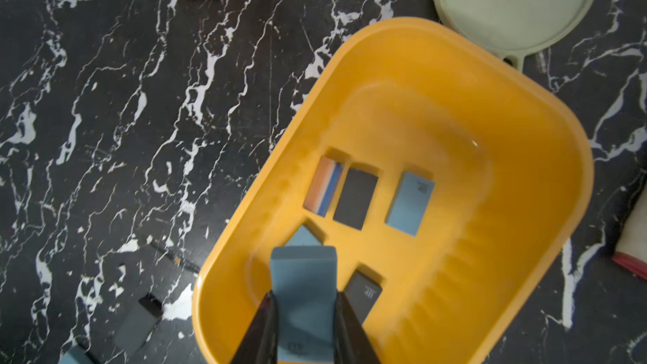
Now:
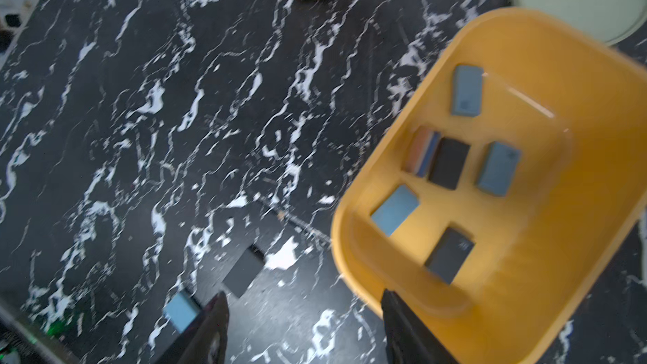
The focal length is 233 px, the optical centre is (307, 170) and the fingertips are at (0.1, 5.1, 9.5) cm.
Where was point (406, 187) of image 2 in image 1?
[307, 228]
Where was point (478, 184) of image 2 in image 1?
[387, 222]
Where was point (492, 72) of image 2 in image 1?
[402, 87]
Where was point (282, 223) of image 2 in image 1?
[179, 269]
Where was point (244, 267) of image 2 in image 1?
[135, 322]
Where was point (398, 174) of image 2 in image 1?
[301, 211]
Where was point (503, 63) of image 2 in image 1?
[408, 79]
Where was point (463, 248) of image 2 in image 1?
[369, 296]
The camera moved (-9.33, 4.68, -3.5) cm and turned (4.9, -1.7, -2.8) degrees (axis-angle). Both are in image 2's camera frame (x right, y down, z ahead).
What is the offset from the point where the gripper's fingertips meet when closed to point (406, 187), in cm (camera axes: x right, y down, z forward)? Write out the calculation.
Same point in image 1: (307, 228)
Lens distortion: small
With the camera's turn undone = (307, 228) rotated by (-4.9, 1.7, 2.8) degrees = (311, 250)
Shift in x = 311 - 406 = -95 px
Pixels from centre = 311 - 307 = 4 px
Depth = (focal length * move right - pixels from centre * move ahead) / shift = (233 * (-9.33) - 4 * (-3.5)) / (-95) = (-2173.89 - (-14)) / (-95) = -2159.89 / (-95) = 22.7 cm
Right of the camera ≈ 9.7 cm
Down from the camera ≈ 1.5 cm
From the fingertips = (right, down, depth) - fingertips = (9.7, 1.5, 22.7) - (0.1, 5.1, 9.5) = (9.6, -3.6, 13.2) cm
Between the fingers? no
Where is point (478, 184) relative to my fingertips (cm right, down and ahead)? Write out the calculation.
Same point in image 1: (387, 222)
Lens distortion: small
With the camera's turn undone = (387, 222) rotated by (-4.9, 1.7, 2.8) degrees = (394, 248)
Shift in x = 394 - 478 = -84 px
Pixels from centre = 394 - 307 = 87 px
Depth = (focal length * move right - pixels from centre * move ahead) / shift = (233 * (-9.33) - 87 * (-3.5)) / (-84) = (-2173.89 - (-304.5)) / (-84) = -1869.39 / (-84) = 22.3 cm
Right of the camera = (x - centre x) * depth / focal length = (478 - 307) * 22.3 / 233 = 16.4 cm
Down from the camera = (y - centre y) * depth / focal length = (184 - 170) * 22.3 / 233 = 1.3 cm
From the fingertips = (right, down, depth) - fingertips = (16.4, 1.3, 22.3) - (0.1, 5.1, 9.5) = (16.3, -3.8, 12.8) cm
Between the fingers? no
